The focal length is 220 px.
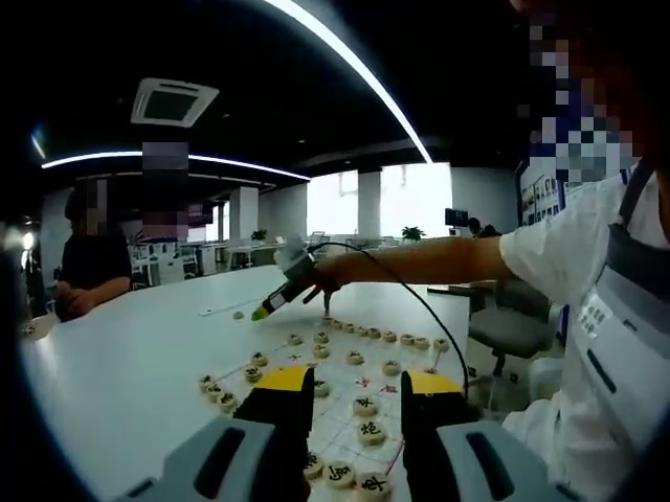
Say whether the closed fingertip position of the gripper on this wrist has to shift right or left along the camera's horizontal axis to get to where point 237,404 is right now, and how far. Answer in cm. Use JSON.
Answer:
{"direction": "left", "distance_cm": 12.8}

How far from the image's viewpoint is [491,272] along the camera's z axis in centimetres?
34.9

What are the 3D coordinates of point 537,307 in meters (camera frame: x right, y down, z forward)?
(0.984, 0.209, 0.835)

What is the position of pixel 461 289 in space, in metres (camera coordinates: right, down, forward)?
(0.383, 0.072, 0.693)

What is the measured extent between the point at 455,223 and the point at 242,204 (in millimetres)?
5774

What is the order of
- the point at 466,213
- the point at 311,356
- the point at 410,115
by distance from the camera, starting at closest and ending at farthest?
the point at 311,356, the point at 410,115, the point at 466,213

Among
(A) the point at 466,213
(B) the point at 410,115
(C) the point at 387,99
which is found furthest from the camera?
(A) the point at 466,213

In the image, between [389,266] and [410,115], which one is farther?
[410,115]

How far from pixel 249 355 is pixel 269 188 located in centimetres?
709.5

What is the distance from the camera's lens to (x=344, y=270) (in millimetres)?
447

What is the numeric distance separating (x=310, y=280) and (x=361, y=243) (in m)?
4.619

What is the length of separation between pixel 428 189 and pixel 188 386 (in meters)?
4.850

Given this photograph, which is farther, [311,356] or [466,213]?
[466,213]

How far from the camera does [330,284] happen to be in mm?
462

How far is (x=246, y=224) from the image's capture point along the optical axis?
19.945 feet

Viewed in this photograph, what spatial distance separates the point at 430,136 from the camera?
3253mm

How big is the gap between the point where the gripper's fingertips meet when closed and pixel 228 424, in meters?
0.083

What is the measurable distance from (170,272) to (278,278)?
2600 mm

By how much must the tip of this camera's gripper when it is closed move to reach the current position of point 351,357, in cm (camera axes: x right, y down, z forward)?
(0.4, 8.3, 18.8)

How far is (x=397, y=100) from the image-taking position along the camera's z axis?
79.16 inches

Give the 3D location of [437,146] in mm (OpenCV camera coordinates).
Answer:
(1659, -2319, 3525)

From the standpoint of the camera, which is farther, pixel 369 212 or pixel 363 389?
pixel 369 212

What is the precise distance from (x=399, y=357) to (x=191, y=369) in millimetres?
332

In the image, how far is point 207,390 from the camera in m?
0.201

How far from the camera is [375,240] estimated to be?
15.942 ft

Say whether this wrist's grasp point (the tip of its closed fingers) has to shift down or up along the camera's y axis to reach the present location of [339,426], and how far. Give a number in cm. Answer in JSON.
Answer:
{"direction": "down", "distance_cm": 11.3}

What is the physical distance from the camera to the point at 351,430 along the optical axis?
180mm
